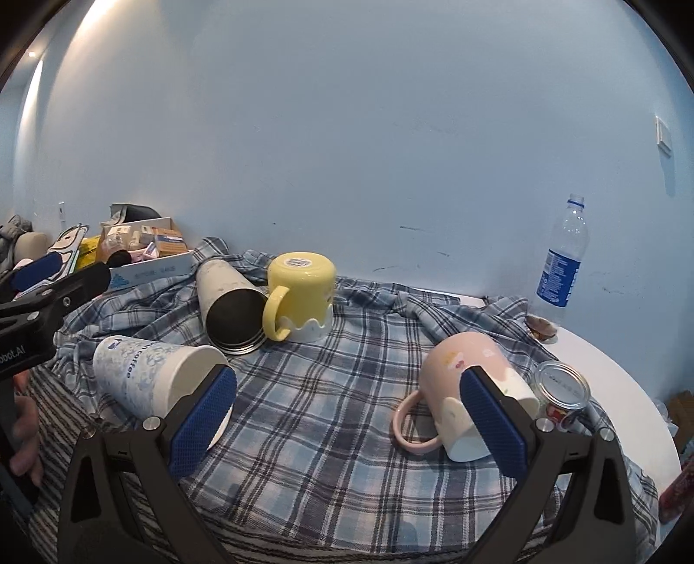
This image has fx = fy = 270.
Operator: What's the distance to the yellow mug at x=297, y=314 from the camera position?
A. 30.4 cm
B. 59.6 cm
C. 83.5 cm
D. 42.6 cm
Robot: A.
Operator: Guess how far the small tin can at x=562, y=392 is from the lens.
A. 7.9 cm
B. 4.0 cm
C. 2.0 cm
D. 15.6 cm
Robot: D.
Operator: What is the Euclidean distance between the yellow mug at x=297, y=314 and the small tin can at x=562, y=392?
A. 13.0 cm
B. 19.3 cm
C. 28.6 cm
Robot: C.
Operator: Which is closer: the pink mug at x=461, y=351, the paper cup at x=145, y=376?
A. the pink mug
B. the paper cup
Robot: B.
